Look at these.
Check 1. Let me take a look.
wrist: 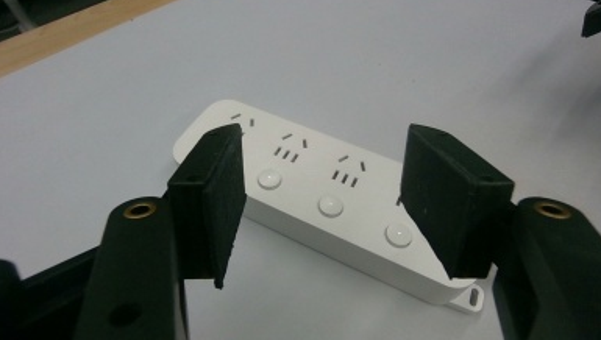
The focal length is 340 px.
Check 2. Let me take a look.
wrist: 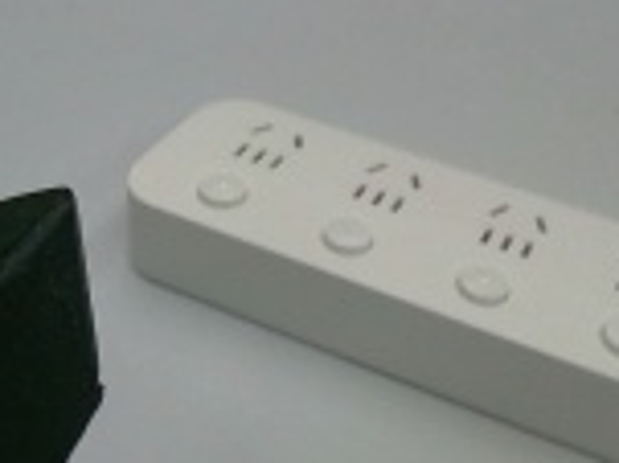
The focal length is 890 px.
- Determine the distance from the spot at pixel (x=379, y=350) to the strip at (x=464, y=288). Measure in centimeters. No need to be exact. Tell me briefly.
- Best guess: 3 centimetres.
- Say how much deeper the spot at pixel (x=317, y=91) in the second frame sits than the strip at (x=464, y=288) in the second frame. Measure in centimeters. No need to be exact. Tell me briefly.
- That's about 14 centimetres.
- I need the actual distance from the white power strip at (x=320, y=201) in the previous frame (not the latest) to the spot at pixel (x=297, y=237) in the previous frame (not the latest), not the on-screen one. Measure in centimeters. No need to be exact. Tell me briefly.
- roughly 3 centimetres
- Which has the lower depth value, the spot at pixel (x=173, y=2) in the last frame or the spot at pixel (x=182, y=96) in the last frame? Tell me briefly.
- The spot at pixel (x=182, y=96) in the last frame is the nearer one.
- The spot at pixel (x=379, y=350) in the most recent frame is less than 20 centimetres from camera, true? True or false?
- false
